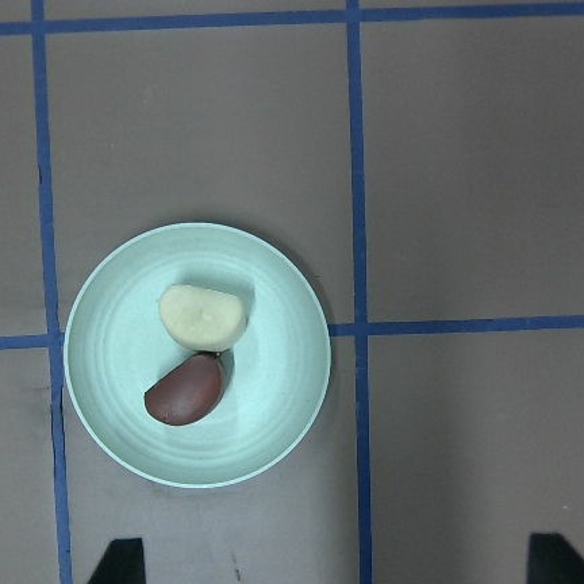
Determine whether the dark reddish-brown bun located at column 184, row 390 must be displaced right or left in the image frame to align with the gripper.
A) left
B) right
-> B) right
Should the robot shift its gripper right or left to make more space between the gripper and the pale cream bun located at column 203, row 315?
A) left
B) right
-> B) right
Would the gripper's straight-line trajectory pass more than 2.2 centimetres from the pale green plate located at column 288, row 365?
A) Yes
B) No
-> B) No
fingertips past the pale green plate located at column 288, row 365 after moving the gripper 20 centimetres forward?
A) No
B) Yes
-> A) No
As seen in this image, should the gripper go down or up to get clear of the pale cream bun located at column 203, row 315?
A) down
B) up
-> A) down
